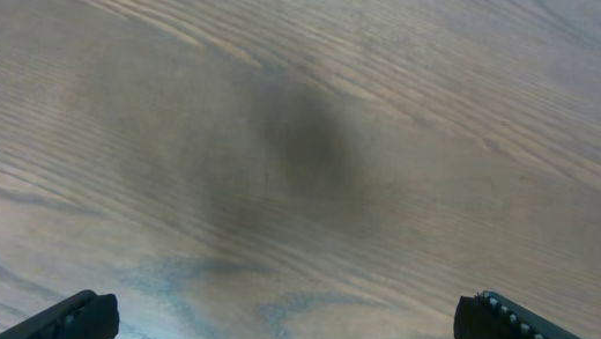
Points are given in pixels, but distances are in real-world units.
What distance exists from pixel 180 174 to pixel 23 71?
165 mm

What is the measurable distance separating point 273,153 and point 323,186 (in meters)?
0.054

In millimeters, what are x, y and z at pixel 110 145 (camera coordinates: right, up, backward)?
(-161, 21, -313)

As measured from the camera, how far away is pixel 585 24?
1.603 feet

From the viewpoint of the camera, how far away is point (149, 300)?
0.280 meters

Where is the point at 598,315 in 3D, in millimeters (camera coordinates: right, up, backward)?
(280, -137, -354)

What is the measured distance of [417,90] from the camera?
15.76 inches

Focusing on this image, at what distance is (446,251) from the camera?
0.345 m

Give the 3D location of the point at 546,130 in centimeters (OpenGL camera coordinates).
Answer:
(26.9, 4.3, -41.8)

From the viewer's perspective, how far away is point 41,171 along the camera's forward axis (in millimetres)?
295

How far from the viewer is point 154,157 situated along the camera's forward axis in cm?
31.8

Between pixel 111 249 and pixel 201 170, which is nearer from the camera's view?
pixel 111 249

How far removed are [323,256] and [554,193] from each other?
258mm

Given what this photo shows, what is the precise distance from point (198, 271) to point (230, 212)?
0.178 feet

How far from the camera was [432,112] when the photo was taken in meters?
0.395

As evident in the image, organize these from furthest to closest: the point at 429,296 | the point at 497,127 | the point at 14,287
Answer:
the point at 497,127
the point at 429,296
the point at 14,287

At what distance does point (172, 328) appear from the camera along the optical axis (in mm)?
277

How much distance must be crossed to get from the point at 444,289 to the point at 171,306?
232 mm

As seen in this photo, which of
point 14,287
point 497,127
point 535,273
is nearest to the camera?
point 14,287

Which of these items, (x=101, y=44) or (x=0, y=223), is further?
(x=101, y=44)

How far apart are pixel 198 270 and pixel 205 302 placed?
2.6 centimetres

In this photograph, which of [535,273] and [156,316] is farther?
[535,273]

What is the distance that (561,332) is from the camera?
72 mm
